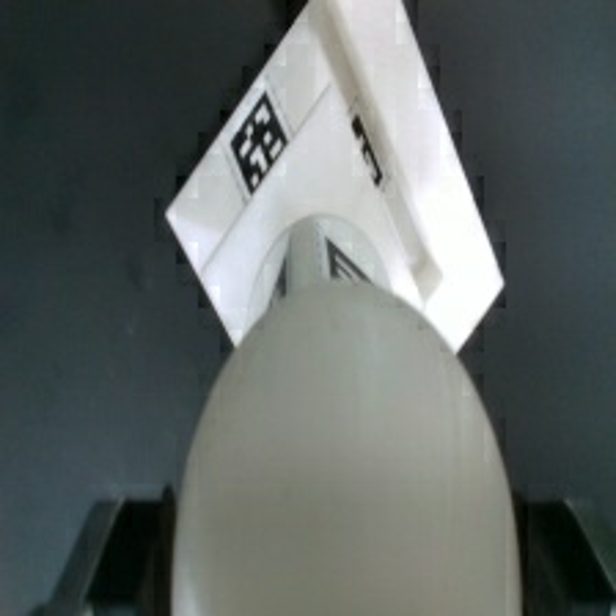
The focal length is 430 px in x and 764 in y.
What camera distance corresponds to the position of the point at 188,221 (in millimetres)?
188

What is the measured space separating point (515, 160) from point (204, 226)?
5.89 inches

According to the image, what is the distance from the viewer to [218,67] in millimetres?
191

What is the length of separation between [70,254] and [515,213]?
0.212 m

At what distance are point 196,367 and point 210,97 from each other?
0.072 m

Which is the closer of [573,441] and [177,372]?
[177,372]

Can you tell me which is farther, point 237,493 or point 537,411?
point 537,411

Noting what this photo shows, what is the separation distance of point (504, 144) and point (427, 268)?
0.054 metres

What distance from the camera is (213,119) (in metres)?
0.194

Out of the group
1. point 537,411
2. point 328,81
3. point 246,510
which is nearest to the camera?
point 246,510

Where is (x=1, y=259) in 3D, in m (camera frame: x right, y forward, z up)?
(-0.138, 0.193, 0.011)

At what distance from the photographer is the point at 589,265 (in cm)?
22.7

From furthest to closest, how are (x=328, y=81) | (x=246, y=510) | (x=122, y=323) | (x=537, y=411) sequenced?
(x=537, y=411)
(x=122, y=323)
(x=328, y=81)
(x=246, y=510)

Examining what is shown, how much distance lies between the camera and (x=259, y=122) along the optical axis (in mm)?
183

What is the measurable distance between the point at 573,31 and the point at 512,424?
11.5 cm

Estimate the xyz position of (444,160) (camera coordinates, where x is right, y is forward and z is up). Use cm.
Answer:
(5.4, 17.9, 3.3)

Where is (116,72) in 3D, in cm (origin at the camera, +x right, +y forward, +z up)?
(-8.4, 18.7, 5.6)

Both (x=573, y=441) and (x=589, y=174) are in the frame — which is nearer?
(x=589, y=174)

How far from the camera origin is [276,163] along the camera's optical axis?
13.9 centimetres

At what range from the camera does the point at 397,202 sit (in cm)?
19.7

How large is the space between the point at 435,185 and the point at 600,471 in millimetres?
154

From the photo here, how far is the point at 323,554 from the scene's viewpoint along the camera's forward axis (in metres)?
0.062

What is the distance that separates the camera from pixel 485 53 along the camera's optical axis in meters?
0.204
